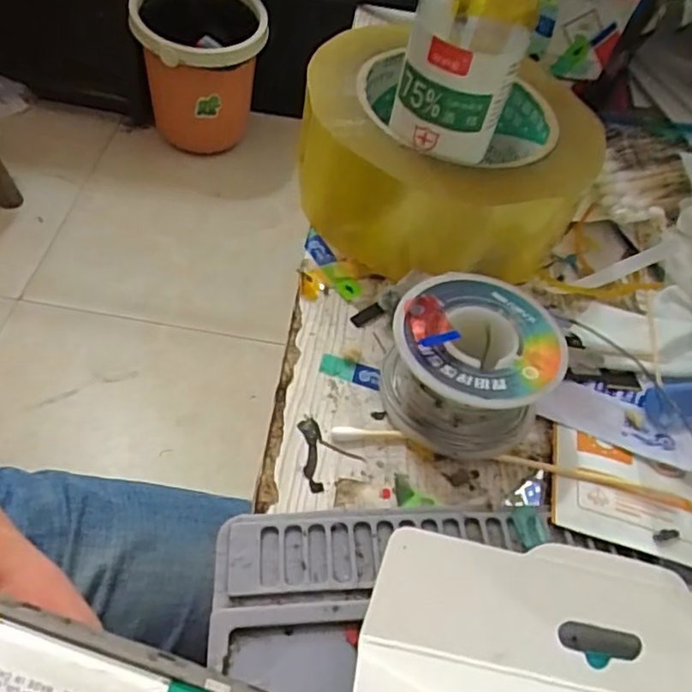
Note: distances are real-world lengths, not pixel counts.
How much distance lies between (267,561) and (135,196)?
130.2cm

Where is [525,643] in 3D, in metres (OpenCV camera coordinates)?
(0.045, 0.075, 0.154)

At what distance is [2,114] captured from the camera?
4.712 ft

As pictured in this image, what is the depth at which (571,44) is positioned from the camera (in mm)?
291

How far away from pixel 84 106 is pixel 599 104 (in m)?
1.493

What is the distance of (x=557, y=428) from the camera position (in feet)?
0.694

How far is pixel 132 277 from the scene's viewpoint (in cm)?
121.5

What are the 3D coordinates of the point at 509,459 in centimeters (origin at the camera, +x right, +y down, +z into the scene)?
(5.4, 3.7, 20.2)

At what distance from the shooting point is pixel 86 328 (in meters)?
1.101

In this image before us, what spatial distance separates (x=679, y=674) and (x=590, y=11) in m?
0.270

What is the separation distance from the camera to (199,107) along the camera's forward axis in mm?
1354

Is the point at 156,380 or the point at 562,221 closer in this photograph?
the point at 562,221

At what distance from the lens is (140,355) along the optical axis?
42.61 inches

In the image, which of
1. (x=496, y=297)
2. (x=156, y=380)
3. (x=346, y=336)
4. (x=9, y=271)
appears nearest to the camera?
(x=496, y=297)

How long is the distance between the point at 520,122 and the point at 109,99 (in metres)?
1.410

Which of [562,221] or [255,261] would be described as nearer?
[562,221]

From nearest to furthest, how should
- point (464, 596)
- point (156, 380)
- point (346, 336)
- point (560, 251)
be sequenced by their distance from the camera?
point (464, 596) < point (346, 336) < point (560, 251) < point (156, 380)

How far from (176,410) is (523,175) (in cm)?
88.7

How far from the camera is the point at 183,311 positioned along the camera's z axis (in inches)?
46.31

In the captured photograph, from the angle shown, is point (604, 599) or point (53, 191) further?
point (53, 191)

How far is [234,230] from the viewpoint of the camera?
1.342m

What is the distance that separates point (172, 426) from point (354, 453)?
0.881 m

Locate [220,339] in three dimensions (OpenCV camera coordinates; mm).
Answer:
(-233, -12, 1140)
